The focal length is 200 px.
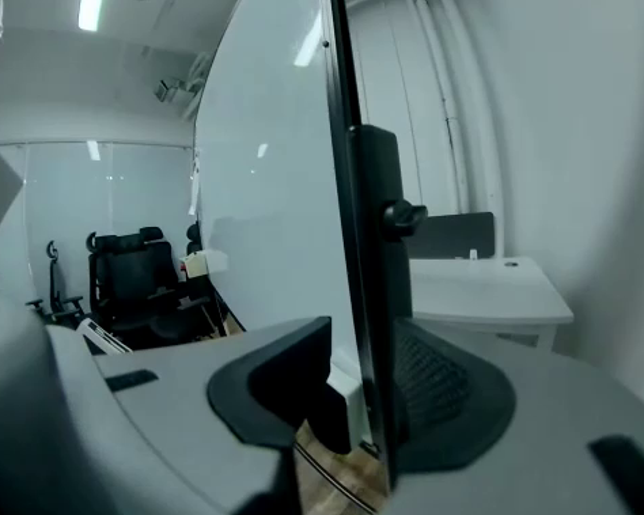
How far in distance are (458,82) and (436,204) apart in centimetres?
85.3

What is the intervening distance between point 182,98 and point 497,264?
4431mm

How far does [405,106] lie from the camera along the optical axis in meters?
1.119

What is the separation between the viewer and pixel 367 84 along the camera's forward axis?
1265 mm

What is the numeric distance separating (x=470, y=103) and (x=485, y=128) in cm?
20.8

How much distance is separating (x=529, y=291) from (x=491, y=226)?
0.472 meters

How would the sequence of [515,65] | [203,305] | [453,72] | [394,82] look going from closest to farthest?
[515,65], [453,72], [394,82], [203,305]

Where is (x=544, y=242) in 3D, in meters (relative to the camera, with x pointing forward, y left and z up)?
(0.759, -1.207, 0.025)

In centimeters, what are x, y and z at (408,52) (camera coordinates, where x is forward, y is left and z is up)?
(96.5, -58.1, 147.4)

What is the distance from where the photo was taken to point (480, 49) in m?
0.660

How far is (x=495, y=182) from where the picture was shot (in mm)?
855

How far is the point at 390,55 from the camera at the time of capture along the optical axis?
105.9cm

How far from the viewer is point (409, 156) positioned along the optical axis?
3.955 feet

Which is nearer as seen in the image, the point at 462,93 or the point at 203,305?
the point at 462,93

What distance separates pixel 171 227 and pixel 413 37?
3660mm

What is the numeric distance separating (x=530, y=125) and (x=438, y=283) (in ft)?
3.466

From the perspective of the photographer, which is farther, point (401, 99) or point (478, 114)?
point (401, 99)

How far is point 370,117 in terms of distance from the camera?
4.354 ft

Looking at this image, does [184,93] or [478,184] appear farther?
[184,93]

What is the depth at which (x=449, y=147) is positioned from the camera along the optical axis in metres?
1.002

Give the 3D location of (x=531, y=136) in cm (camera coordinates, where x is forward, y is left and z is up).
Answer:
(65.8, -114.4, 62.6)

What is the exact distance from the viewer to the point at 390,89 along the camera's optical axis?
115.2 centimetres

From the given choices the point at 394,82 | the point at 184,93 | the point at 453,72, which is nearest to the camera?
the point at 453,72
